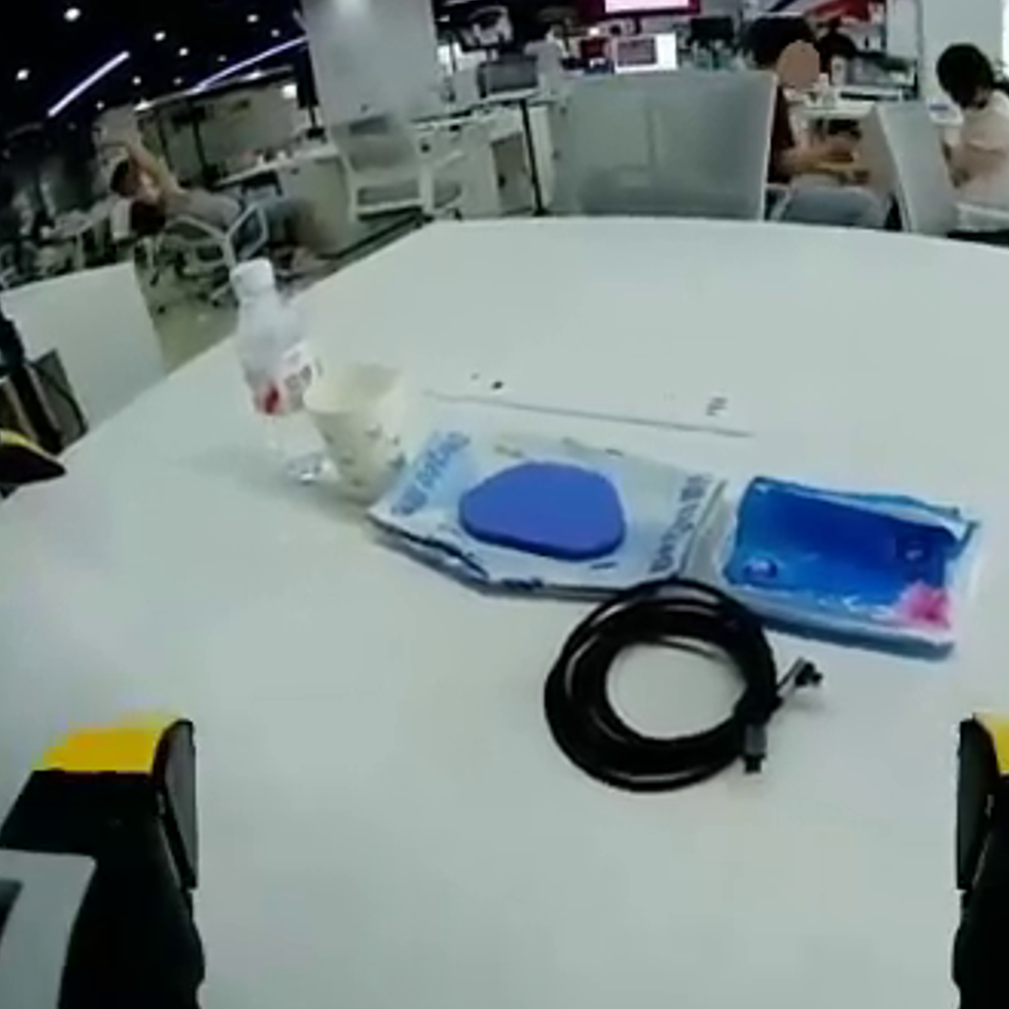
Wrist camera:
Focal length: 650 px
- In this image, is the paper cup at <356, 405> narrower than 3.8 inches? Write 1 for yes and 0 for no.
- 1
